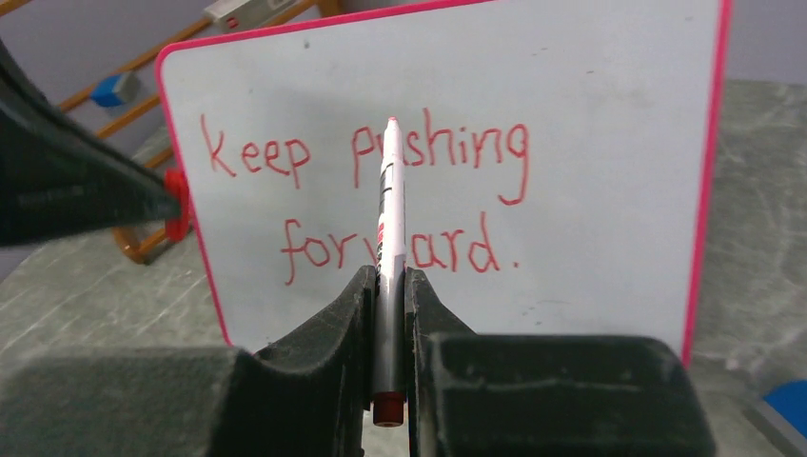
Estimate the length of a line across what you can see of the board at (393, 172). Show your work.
True size: about 41.4 cm
Edge pixels: (181, 167), (709, 180)
Size in pixels = sqrt((709 - 181)^2 + (180 - 167)^2) = 528 px
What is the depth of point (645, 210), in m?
0.288
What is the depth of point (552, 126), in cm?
28.5
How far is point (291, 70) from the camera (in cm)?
31.6
